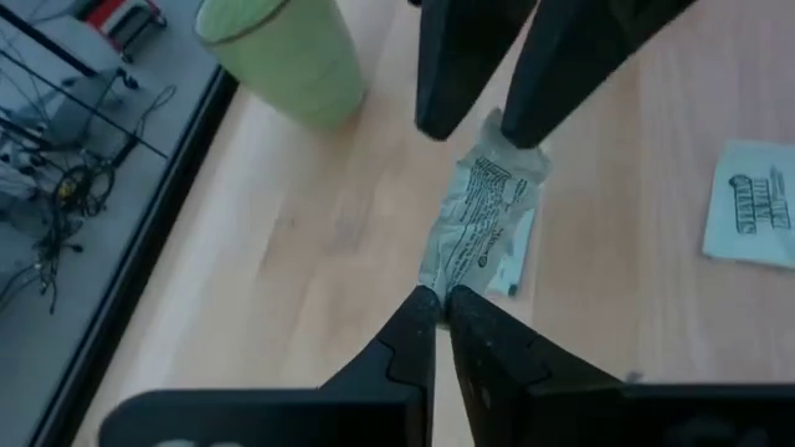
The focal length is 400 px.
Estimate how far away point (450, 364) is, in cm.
20.5
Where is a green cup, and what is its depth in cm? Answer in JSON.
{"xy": [280, 42], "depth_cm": 23.6}
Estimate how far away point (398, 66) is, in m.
0.319
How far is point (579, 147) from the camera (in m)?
0.230
